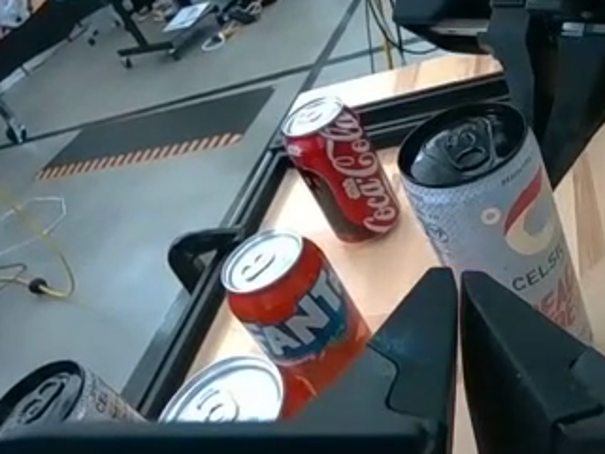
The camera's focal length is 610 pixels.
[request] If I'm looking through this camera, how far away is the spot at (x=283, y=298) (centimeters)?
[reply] About 36.2 cm
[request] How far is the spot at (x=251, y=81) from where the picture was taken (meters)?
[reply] About 3.349 m
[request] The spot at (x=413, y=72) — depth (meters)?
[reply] About 0.731 m
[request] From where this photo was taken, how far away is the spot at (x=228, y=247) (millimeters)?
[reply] About 602 mm
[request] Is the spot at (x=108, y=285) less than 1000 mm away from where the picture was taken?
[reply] No
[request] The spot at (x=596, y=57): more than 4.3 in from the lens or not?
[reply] Yes
